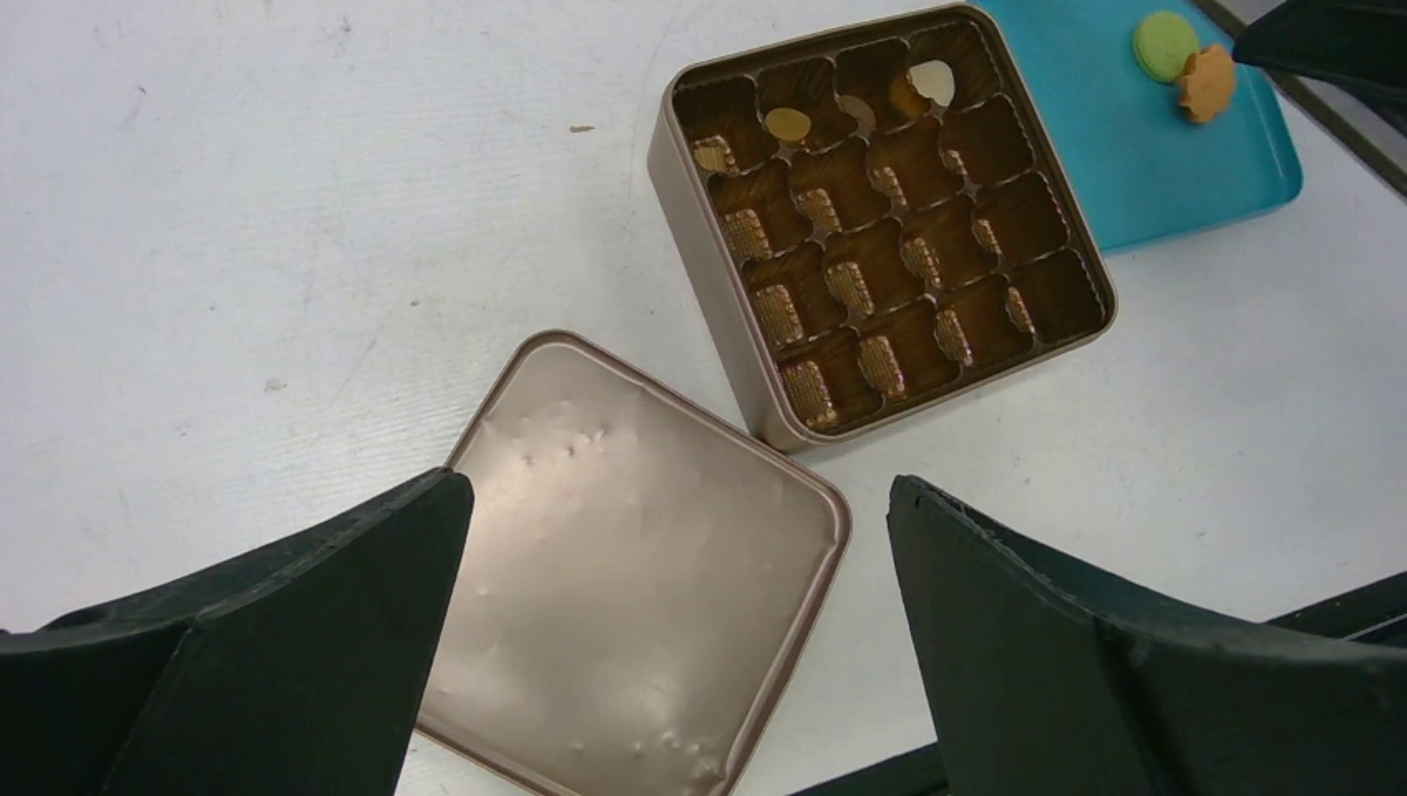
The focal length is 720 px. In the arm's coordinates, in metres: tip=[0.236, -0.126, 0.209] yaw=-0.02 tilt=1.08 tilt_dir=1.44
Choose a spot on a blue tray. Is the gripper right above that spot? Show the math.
Blue tray: pixel (1170, 178)
Spot straight below the gripper: (604, 518)
Offset right in the image ≈ 0.338 m
Offset up in the image ≈ 0.211 m
Image right, in the arm's axes = (cos(yaw), sin(yaw)) = (cos(-0.02), sin(-0.02)) = (1.000, -0.020)
Image up, in the arm's axes = (-sin(yaw), cos(yaw)) = (0.020, 1.000)
Move = offset right * image right + offset up * image up = 0.338 * (1.000, -0.020) + 0.211 * (0.020, 1.000) = (0.342, 0.204) m
Goal = tip + move = (0.236, -0.126) + (0.342, 0.204) = (0.578, 0.078) m
Length of the move = sqrt(0.342^2 + 0.204^2) = 0.398 m
Lined up (within 0.02 m)? 0.398 >= 0.02, so no
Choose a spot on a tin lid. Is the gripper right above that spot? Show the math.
Tin lid: pixel (652, 551)
Spot straight below the gripper: (604, 518)
Offset right in the image ≈ 0.023 m
Offset up in the image ≈ -0.016 m
Image right, in the arm's axes = (cos(yaw), sin(yaw)) = (cos(-0.02), sin(-0.02)) = (1.000, -0.020)
Image up, in the arm's axes = (-sin(yaw), cos(yaw)) = (0.020, 1.000)
Move = offset right * image right + offset up * image up = 0.023 * (1.000, -0.020) + (-0.016) * (0.020, 1.000) = (0.023, -0.016) m
Goal = tip + move = (0.236, -0.126) + (0.023, -0.016) = (0.259, -0.142) m
Length of the move = sqrt(0.023^2 + (-0.016)^2) = 0.028 m
Lined up (within 0.02 m)? 0.028 >= 0.02, so no
